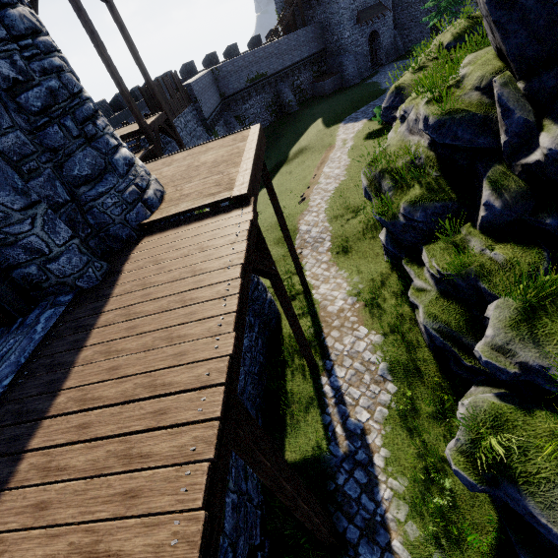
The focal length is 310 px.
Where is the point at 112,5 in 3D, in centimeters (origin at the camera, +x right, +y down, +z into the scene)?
(-697, -1150, 1316)

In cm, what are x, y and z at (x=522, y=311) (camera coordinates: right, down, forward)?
(445, 59, 568)

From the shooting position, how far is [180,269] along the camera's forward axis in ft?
16.0

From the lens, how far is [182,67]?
31.4 m

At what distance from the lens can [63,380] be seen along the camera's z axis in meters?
3.78

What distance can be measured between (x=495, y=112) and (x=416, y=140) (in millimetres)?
2602

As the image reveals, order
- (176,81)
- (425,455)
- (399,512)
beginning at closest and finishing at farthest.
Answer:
(399,512), (425,455), (176,81)

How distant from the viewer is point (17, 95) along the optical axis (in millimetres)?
4923

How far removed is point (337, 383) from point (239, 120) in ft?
103

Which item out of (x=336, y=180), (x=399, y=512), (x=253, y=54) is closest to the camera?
(x=399, y=512)

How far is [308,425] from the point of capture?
27.8 feet

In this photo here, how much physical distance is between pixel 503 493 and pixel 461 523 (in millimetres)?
1569

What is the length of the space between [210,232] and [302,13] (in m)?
41.3

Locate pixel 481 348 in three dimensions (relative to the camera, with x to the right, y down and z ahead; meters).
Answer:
(3.86, 1.32, 5.94)

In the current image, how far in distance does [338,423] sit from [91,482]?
21.8 ft

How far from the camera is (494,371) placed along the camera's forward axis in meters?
5.68

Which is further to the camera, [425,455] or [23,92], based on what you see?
[425,455]

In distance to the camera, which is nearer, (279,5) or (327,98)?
(327,98)

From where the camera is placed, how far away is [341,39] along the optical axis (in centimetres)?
3536

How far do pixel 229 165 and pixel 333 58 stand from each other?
38.6 metres

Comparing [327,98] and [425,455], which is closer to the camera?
[425,455]

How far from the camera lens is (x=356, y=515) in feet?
22.0

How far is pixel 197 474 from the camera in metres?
2.44
